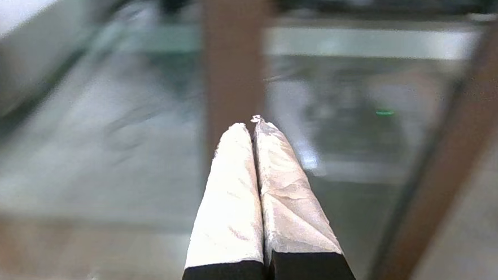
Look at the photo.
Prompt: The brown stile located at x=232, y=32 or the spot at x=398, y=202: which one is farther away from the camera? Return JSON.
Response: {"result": "spot at x=398, y=202"}

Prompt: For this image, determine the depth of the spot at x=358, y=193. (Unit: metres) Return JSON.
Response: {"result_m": 0.748}

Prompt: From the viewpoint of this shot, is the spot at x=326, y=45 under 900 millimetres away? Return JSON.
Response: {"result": true}

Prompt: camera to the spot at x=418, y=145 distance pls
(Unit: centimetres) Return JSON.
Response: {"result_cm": 65.9}

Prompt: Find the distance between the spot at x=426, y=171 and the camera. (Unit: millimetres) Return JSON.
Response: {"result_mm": 693}

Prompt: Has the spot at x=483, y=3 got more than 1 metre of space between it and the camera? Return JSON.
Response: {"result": false}

